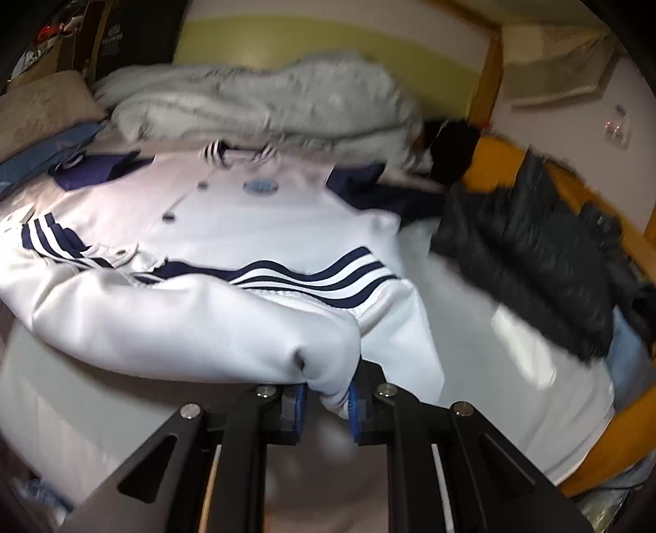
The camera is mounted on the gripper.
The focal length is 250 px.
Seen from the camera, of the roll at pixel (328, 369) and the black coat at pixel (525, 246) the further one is the black coat.
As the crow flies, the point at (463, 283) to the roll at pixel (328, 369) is 25.4 cm.
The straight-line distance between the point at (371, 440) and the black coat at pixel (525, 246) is 25.8 cm.
